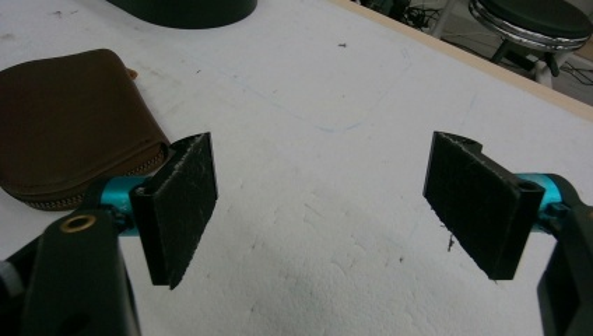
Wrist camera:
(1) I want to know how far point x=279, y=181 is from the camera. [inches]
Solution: 8.0
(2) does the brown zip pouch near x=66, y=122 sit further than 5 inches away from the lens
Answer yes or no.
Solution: yes
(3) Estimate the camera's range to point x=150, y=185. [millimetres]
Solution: 76
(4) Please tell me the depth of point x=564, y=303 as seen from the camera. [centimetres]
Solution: 6.3
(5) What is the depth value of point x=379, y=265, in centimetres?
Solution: 17.6
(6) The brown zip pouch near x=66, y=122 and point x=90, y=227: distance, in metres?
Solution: 0.141
